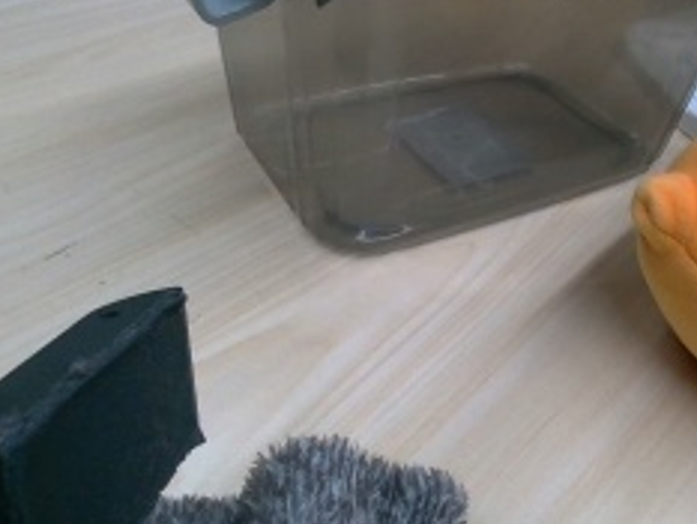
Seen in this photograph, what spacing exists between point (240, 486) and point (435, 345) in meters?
0.081

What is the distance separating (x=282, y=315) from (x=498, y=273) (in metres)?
0.088

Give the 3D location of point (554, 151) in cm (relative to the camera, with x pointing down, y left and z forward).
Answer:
(-4.8, -8.9, 27.0)

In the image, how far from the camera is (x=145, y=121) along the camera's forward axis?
0.341 m

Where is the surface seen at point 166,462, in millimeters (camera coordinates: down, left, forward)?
(26, 24, 89)

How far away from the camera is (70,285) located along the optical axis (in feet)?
0.824

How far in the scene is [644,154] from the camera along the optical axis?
11.93 inches

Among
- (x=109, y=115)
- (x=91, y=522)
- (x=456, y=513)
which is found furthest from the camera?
(x=109, y=115)

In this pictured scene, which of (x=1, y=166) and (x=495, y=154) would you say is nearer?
(x=495, y=154)

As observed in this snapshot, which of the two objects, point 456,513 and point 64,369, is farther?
point 456,513

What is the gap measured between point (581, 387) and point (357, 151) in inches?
4.48

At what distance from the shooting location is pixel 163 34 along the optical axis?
41.8cm

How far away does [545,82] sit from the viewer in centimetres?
24.0

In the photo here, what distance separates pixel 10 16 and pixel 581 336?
396 millimetres

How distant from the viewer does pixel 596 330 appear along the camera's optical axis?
236mm

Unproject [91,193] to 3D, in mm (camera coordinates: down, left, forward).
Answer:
(-29, 108, 294)

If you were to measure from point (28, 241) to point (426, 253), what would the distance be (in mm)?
155

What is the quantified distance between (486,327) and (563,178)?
91 mm

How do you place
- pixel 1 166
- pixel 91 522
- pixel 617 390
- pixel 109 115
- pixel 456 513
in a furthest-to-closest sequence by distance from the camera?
pixel 109 115 → pixel 1 166 → pixel 617 390 → pixel 456 513 → pixel 91 522

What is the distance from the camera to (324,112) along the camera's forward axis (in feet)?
0.730

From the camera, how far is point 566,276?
25.8 centimetres

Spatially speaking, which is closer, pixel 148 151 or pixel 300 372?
pixel 300 372

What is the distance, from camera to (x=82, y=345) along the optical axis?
0.079m
